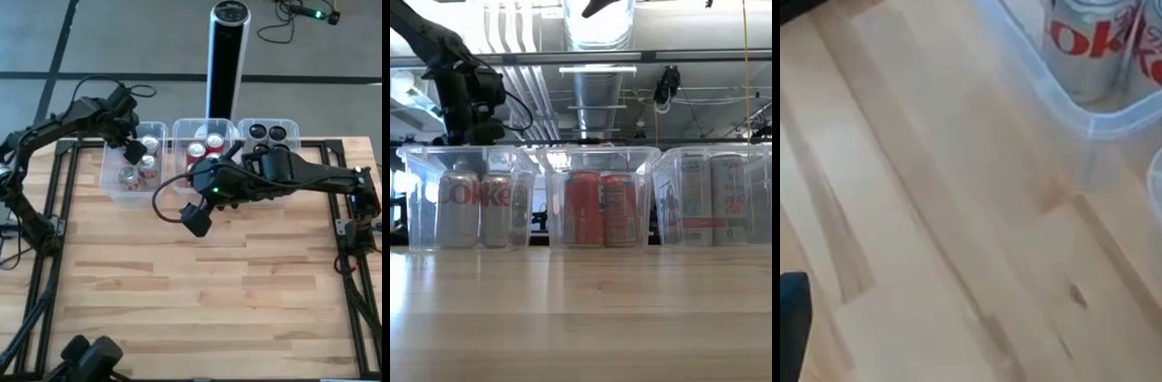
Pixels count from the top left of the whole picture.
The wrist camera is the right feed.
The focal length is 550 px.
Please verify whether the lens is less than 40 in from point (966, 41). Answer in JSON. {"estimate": true}
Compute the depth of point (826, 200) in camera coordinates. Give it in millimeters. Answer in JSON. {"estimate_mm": 467}
